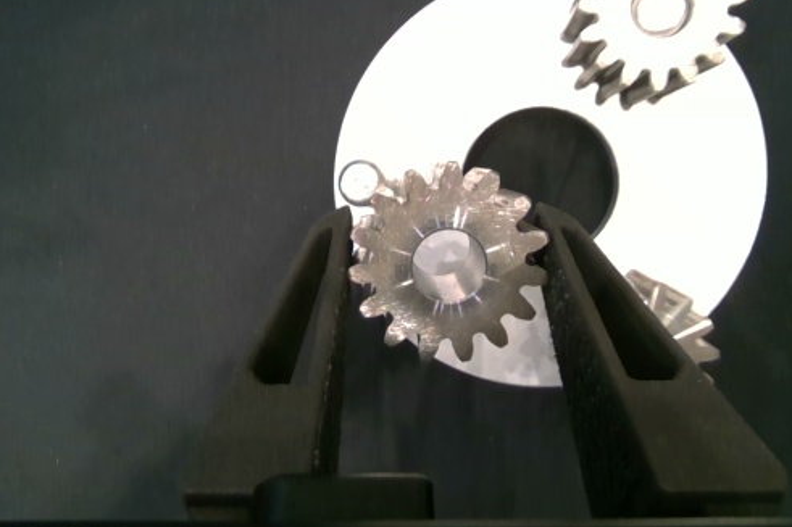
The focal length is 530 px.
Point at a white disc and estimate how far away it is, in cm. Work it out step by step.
Location: (466, 68)
Edge pixels: (373, 60), (766, 176)
Span in pixels = √((766 - 373)² + (176 - 60)²) = 410 px
Real span ≈ 13.1 cm
Distance from the camera = focal length · real span / span in pixels = 530 · 13.1 / 410 = 16.9 cm
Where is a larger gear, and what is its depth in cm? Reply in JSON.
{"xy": [652, 28], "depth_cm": 14.0}
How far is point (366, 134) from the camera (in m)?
0.180
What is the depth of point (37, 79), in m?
0.207
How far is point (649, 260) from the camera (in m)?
0.170
